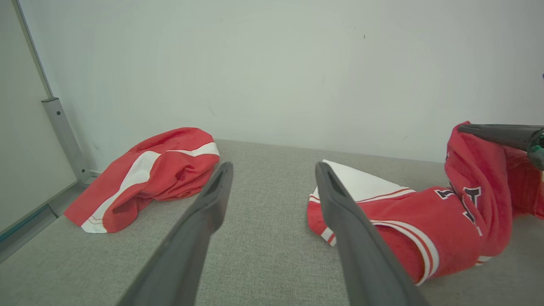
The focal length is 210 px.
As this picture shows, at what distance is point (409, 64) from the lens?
18.82 inches

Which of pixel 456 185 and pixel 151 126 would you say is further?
pixel 151 126

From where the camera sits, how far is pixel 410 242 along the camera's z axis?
0.163 meters

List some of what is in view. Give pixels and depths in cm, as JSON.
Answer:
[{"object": "jersey", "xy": [408, 212], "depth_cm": 19.1}]

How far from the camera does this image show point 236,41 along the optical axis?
0.503m

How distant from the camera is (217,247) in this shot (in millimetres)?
213

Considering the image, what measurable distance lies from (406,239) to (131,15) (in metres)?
0.703

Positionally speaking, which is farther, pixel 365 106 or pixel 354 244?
pixel 365 106

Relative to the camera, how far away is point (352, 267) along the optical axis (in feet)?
0.208

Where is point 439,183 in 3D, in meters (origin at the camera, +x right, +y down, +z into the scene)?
(0.283, 0.060, 0.334)

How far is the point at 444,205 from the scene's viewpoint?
189mm

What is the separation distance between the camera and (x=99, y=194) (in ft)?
0.880

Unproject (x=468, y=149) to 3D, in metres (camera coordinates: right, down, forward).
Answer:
(0.241, 0.002, 0.238)

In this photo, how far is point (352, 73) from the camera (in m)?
0.502

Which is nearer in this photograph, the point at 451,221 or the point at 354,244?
the point at 354,244

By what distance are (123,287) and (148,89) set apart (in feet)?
1.781

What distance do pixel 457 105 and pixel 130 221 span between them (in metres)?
0.723

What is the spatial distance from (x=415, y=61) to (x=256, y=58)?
1.247 feet
